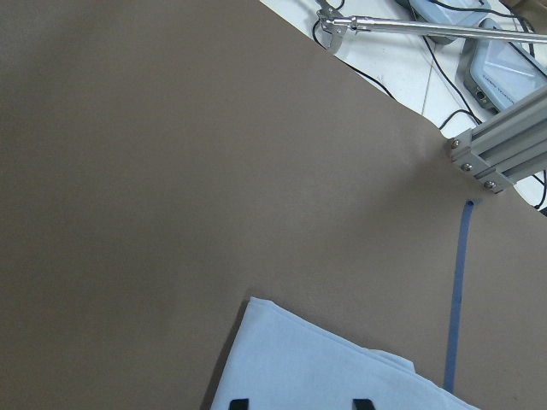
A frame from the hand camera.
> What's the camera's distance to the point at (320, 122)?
13.0 in
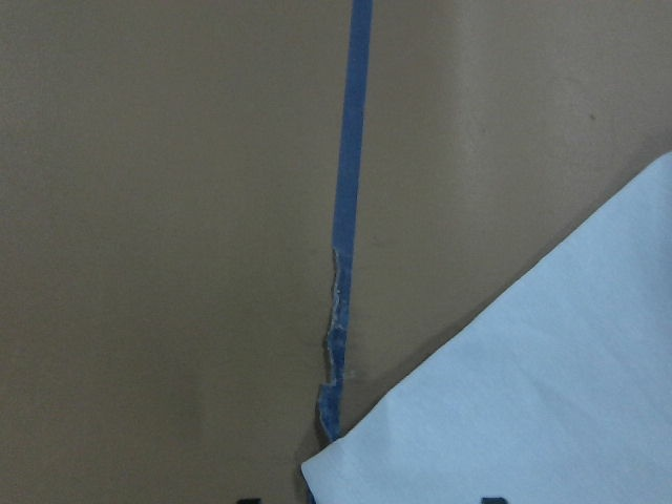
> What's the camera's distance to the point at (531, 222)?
9.0 in
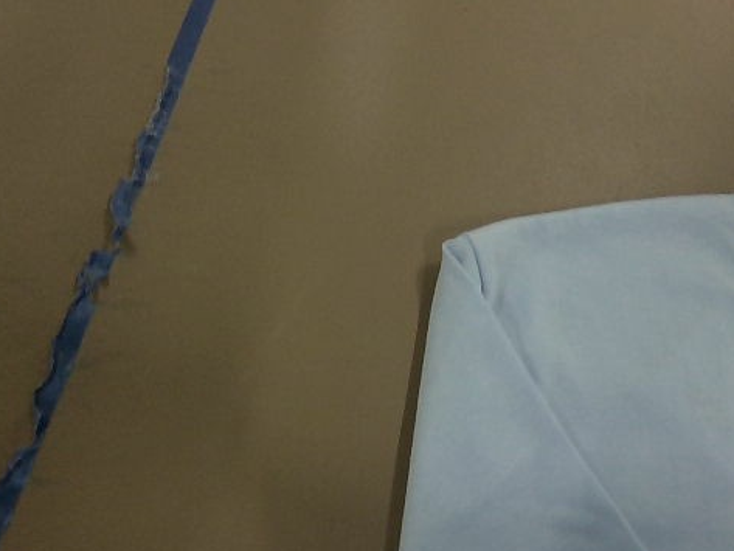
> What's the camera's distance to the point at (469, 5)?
14.1 in
